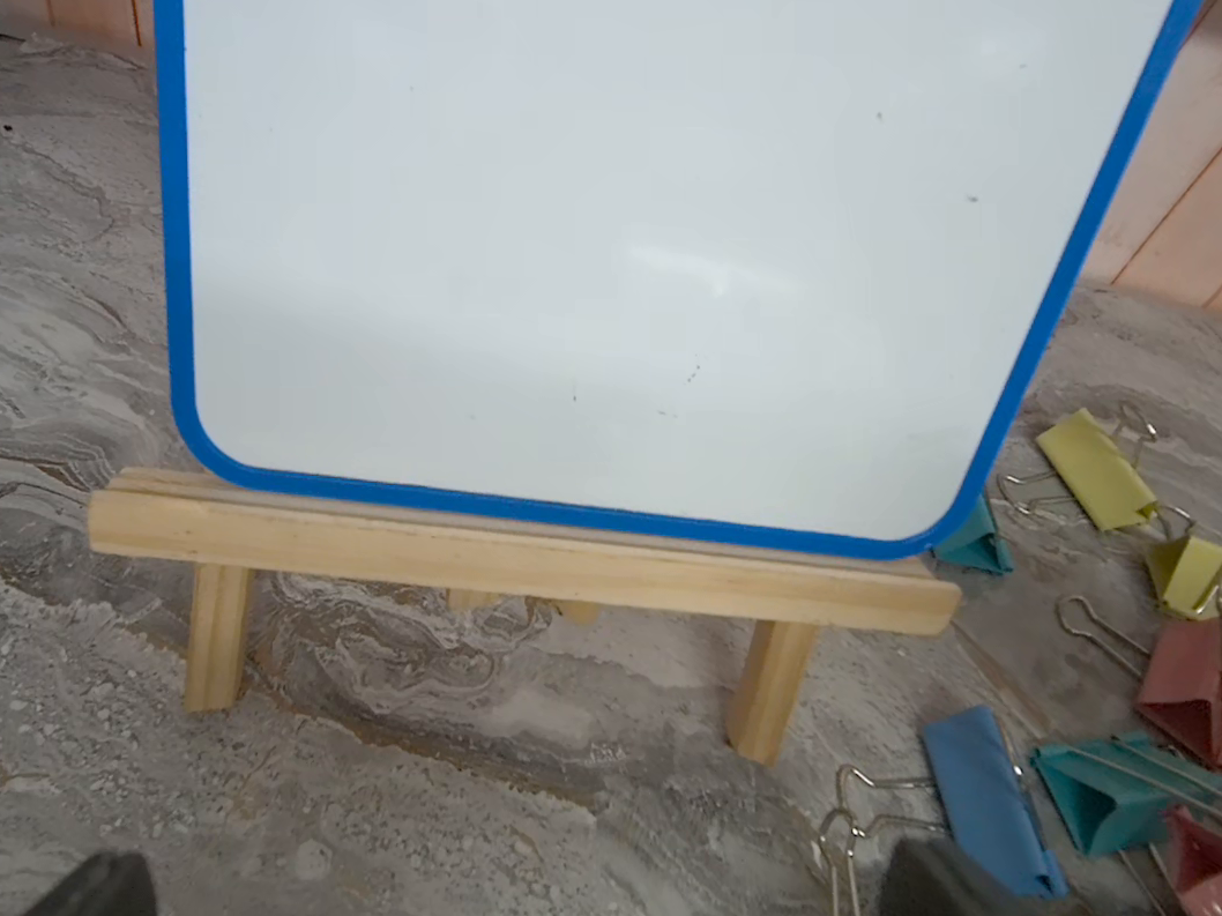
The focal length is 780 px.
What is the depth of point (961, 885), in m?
0.077
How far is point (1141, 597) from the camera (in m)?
0.335
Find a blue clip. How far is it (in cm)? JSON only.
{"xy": [1096, 774], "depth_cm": 26.9}
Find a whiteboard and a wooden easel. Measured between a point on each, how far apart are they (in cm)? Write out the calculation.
Whiteboard: at (680, 37), depth ~ 15.9 cm
Wooden easel: at (164, 514), depth ~ 18.3 cm
Difference in the image plane ~ 15.0 cm
Depth difference = 18.3 - 15.9 = 2.4 cm
Total distance = sqrt(difference in the image plane**2 + depth difference**2) = sqrt(15.0**2 + 2.4**2) = 15.2 cm
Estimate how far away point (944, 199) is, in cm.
17.8
